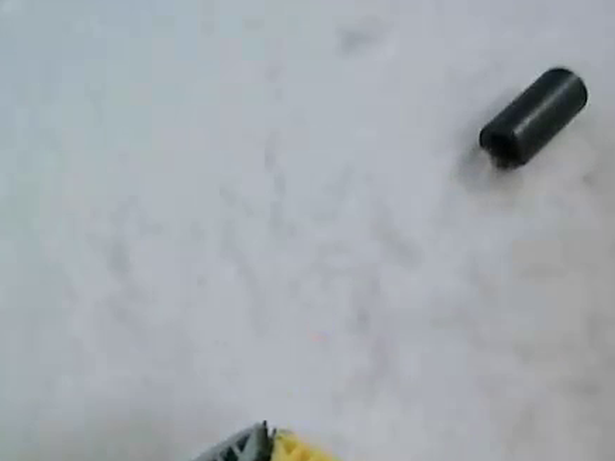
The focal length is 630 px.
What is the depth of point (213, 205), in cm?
20.3
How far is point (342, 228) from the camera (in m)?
0.199
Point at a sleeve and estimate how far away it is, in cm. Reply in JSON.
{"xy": [534, 115], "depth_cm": 19.5}
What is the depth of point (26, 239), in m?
0.200
